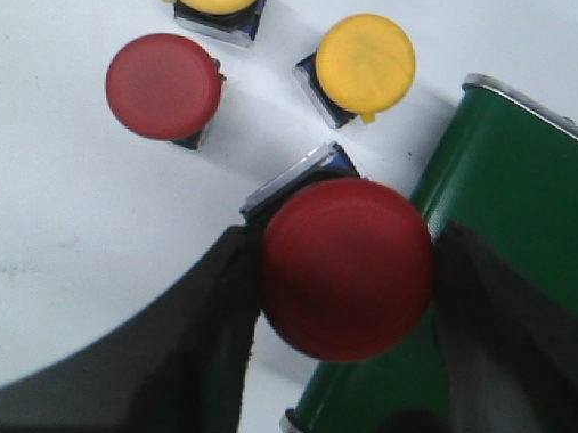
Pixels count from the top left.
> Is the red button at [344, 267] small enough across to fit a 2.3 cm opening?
No.
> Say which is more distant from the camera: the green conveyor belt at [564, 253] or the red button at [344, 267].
The green conveyor belt.
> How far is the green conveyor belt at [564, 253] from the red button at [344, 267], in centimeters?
15.2 cm.
